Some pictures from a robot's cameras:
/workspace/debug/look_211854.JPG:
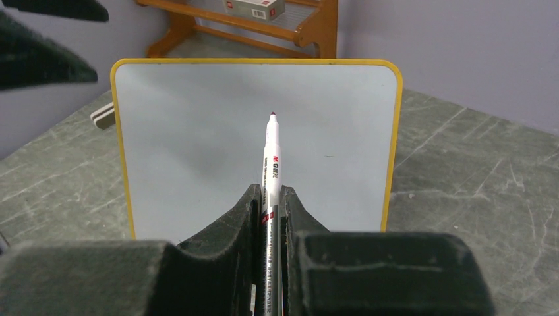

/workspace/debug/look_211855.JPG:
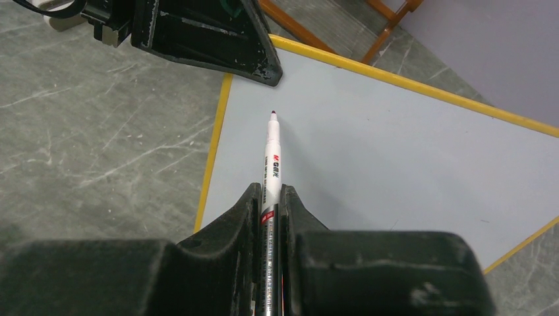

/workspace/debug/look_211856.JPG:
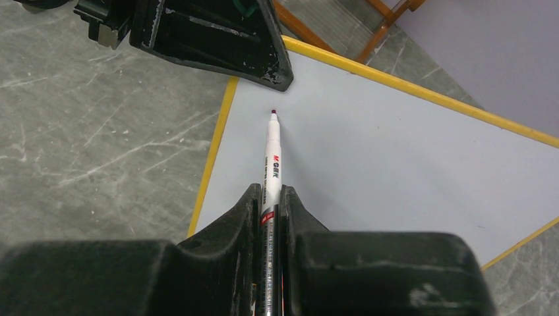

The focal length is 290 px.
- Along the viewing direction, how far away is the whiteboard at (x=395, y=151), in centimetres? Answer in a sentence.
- The depth is 22.3 cm.
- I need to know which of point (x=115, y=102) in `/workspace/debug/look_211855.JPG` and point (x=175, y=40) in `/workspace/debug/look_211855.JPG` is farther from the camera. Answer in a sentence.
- Point (x=115, y=102) in `/workspace/debug/look_211855.JPG` is further.
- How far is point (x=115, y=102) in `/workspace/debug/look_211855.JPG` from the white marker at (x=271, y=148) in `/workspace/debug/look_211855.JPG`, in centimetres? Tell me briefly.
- Around 32.3 cm.
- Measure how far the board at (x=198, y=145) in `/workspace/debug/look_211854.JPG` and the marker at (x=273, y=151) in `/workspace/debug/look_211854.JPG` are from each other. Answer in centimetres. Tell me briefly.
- ~21.8 cm
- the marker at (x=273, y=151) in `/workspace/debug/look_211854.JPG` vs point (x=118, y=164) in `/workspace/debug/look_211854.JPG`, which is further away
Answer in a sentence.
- The more distant is point (x=118, y=164) in `/workspace/debug/look_211854.JPG`.
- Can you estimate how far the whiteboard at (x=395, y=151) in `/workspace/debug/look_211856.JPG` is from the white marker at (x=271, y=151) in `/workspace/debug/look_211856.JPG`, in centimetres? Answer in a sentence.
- It's about 11.2 cm.
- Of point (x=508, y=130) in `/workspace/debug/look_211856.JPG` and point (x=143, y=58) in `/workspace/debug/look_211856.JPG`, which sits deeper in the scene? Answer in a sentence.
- Point (x=143, y=58) in `/workspace/debug/look_211856.JPG` is deeper.
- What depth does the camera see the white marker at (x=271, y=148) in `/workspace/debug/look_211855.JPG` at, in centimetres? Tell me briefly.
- Roughly 16.4 cm from the viewpoint.
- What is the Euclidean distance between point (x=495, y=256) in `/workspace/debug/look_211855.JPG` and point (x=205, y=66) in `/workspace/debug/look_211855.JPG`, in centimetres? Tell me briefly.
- About 37.1 cm.
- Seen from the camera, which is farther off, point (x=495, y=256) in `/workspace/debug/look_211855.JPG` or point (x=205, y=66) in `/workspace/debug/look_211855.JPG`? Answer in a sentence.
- Point (x=495, y=256) in `/workspace/debug/look_211855.JPG` sits farther back.
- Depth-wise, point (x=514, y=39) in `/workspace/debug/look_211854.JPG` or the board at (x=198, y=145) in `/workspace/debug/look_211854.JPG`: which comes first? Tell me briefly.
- The board at (x=198, y=145) in `/workspace/debug/look_211854.JPG`, I think.
